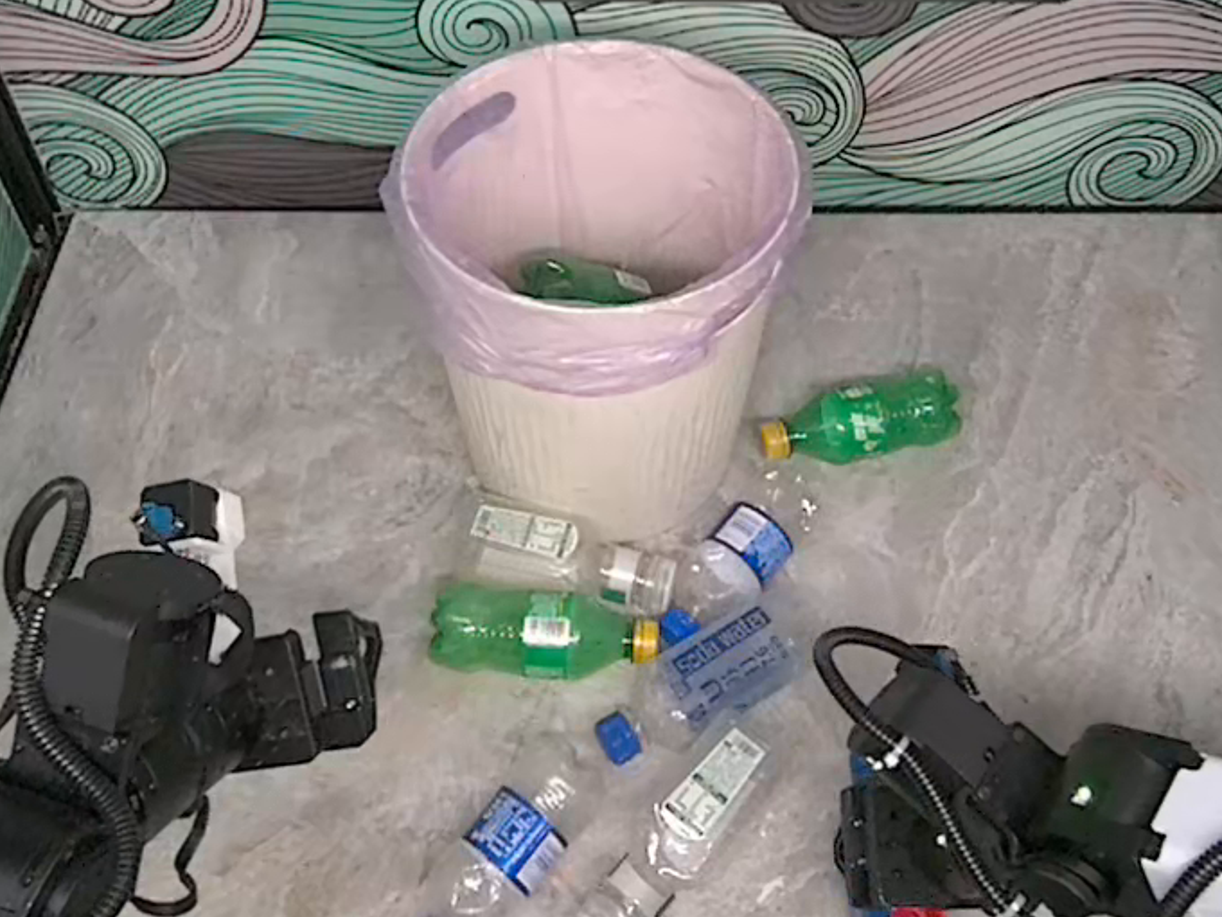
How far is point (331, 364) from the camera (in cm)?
112.6
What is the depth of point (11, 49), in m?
1.130
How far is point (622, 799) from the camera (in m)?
0.877
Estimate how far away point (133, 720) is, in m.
0.536
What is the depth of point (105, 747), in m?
0.518
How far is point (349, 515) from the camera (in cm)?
102.8
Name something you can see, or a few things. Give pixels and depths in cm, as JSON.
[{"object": "white ribbed waste bin", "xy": [640, 457], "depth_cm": 91.5}, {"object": "green bottle near bin", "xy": [913, 410], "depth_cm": 103.3}]
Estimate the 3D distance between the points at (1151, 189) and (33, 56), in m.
1.040
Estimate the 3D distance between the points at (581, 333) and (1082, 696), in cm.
46.0
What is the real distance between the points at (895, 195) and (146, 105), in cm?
70.6
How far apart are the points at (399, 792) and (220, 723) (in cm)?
31.4
